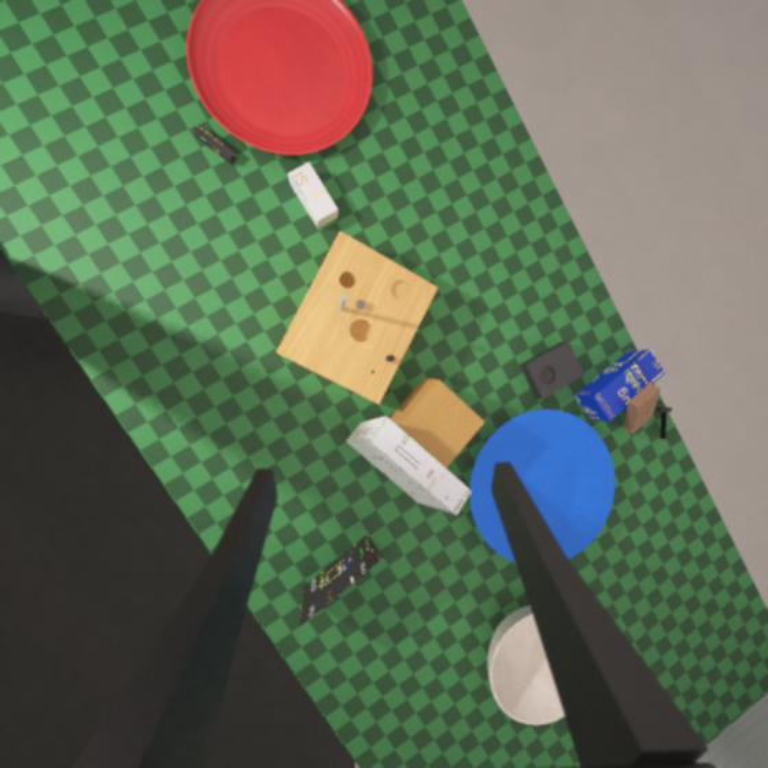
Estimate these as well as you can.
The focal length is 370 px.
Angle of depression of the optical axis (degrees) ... 81 degrees
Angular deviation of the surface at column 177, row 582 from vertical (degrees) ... 0 degrees
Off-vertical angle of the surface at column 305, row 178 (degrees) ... 90 degrees
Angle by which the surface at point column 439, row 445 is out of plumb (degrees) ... 90 degrees
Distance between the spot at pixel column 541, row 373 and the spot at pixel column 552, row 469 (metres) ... 0.14m
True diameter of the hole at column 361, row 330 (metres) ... 0.03m
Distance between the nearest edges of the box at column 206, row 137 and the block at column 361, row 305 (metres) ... 0.16m
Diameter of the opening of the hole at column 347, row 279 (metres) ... 0.02m
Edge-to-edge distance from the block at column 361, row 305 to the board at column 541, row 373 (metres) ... 0.17m
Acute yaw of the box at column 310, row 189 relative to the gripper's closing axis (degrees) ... 59 degrees
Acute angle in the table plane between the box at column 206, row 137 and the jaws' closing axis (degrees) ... 37 degrees
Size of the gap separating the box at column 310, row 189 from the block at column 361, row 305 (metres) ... 0.03m
